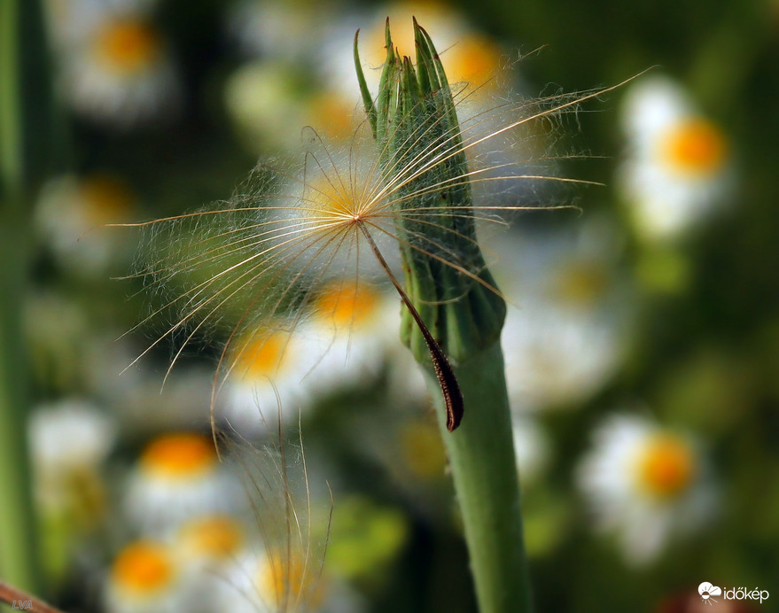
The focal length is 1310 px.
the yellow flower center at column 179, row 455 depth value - 17.1 cm
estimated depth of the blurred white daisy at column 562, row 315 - 17.1 cm
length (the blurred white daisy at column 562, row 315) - 2.3 cm
